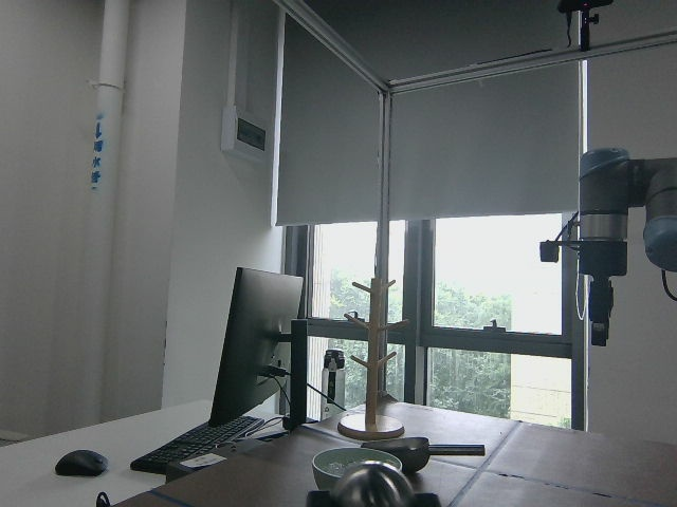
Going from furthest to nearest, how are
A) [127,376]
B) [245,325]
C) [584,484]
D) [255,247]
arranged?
[255,247], [127,376], [245,325], [584,484]

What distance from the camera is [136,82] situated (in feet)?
7.834

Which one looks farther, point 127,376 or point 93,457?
point 127,376

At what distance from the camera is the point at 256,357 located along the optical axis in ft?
3.651

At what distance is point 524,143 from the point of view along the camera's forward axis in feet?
7.761

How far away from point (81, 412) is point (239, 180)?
4.541 feet

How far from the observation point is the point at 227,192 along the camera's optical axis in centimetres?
260.7

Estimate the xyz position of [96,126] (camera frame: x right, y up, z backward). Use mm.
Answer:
(-1155, 622, -2344)

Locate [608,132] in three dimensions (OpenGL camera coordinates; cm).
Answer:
(119.8, 55.1, -218.3)

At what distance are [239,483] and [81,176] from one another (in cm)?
213.9

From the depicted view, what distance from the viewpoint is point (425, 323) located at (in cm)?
279.8

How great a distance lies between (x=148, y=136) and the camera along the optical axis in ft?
7.706

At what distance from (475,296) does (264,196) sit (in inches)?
52.17

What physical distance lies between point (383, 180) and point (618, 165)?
2.363ft

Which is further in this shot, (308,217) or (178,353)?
(308,217)

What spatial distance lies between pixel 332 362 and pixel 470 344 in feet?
4.880

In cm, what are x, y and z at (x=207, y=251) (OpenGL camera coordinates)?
(-66.4, 2.3, -249.3)

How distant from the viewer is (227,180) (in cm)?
260.2

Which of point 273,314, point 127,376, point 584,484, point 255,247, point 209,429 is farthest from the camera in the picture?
point 255,247

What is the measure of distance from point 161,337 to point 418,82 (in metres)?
1.624

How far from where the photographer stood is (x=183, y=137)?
2314 millimetres

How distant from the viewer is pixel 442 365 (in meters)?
2.742

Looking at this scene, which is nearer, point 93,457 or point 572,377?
point 93,457
